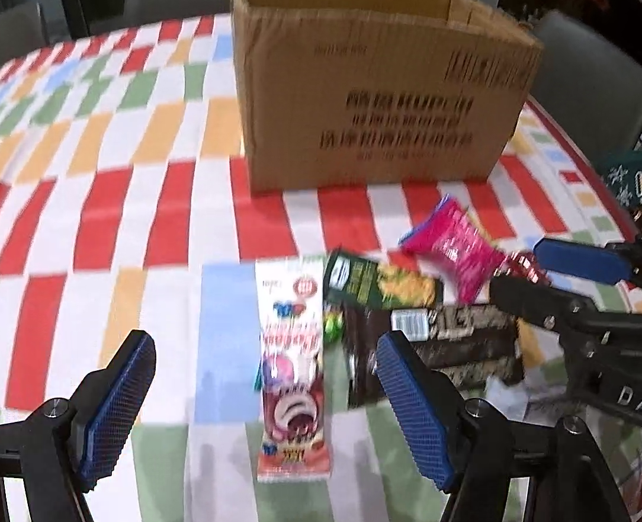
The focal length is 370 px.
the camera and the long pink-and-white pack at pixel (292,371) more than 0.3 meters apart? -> Nope
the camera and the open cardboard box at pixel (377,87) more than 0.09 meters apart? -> Yep
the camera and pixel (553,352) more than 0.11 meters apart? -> Yep
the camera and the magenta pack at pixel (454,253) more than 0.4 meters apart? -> Nope
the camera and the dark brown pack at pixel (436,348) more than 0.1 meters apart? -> Yep
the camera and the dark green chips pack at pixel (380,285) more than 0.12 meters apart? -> Yep
